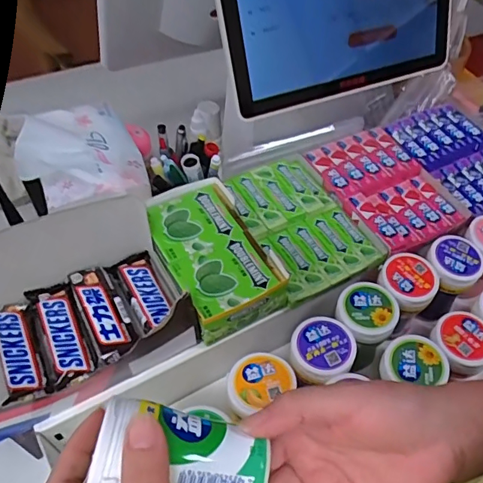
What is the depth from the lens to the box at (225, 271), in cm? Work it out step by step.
Edge pixels: (180, 186), (252, 324)
Real size parallel to the image plane ≈ 13.5 cm
Size in pixels = √((252 - 180)² + (324 - 186)²) = 156 px
Focal length ≈ 480 px
Depth = focal length × real size / size in pixels = 480 × 13.5 / 156 = 41.5 cm
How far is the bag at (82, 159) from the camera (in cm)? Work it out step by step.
Edge pixels: (16, 170), (139, 151)
Real size parallel to the image plane ≈ 11.2 cm
Size in pixels = √((139 - 16)² + (170 - 151)²) = 124 px
Depth = focal length × real size / size in pixels = 480 × 11.2 / 124 = 43.4 cm
